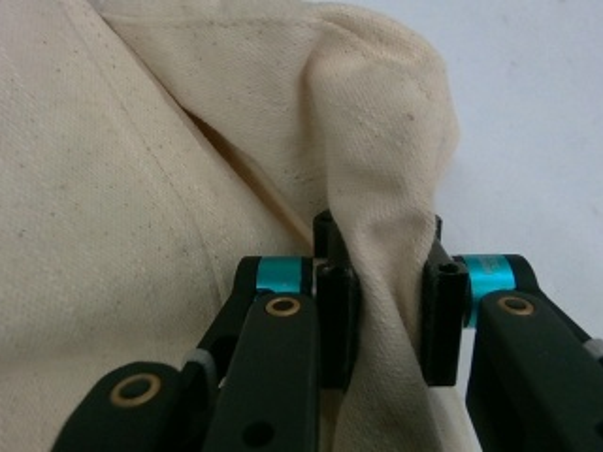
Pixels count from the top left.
depth of the cream fabric located at (121, 189)
(in centimetres) Digits only.

11.6

depth of the spot at (206, 309)
(in centimetres) Digits only.

11.3

depth of the spot at (585, 292)
(in centimetres) Digits only.

13.1

depth of the spot at (532, 204)
(in centimetres) Digits only.

13.9

depth of the spot at (274, 290)
(in centimetres) Digits only.

8.5

